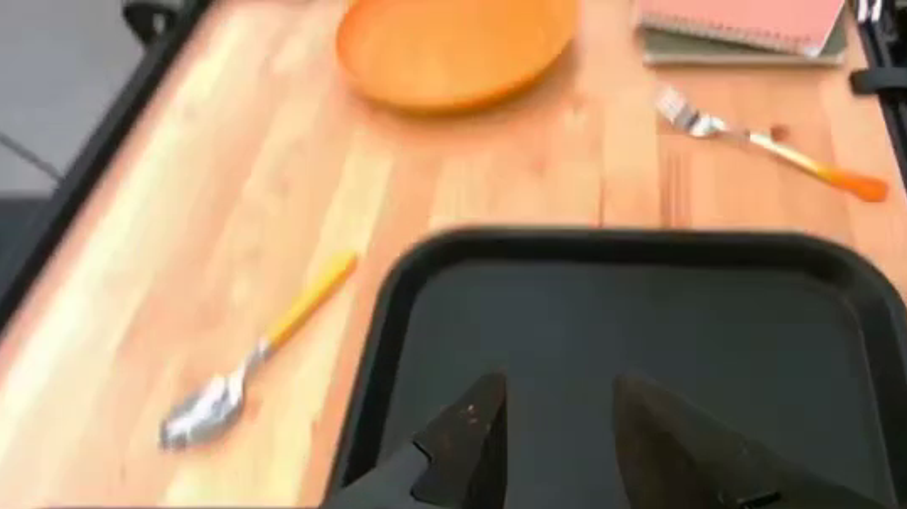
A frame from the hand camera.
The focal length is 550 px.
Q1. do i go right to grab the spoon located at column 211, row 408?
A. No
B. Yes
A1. A

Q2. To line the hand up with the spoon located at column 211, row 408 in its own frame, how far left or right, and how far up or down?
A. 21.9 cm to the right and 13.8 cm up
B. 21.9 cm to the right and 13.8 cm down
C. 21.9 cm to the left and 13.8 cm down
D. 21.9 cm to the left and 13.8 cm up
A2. C

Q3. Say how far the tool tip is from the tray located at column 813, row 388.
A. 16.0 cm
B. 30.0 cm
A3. B

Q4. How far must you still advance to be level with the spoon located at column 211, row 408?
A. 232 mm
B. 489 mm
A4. A

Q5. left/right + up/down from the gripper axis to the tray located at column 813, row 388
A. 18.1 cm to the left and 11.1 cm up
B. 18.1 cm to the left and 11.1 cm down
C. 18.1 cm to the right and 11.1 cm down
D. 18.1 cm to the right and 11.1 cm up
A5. C

